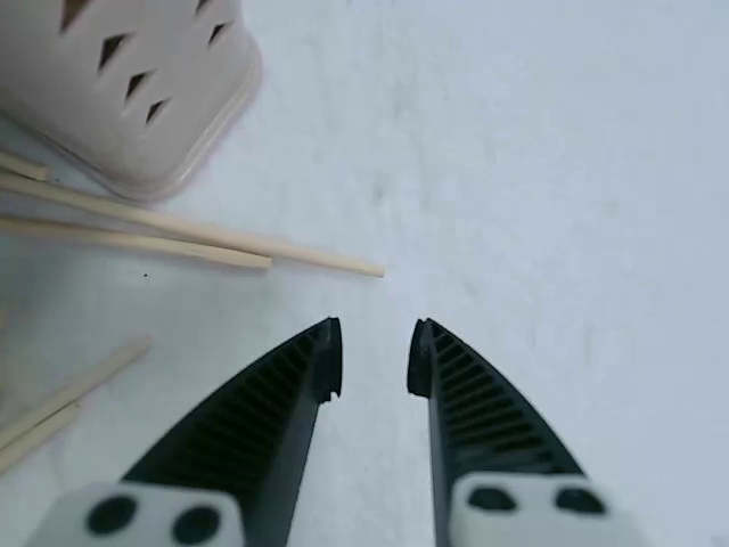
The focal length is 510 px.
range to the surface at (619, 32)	0.215 metres
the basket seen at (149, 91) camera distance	0.130 metres
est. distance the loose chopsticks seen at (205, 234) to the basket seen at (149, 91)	0.062 metres
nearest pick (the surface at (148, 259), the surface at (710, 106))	the surface at (148, 259)
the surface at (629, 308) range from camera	0.206 metres
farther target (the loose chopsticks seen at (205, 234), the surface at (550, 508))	the loose chopsticks seen at (205, 234)
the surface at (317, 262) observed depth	0.188 metres
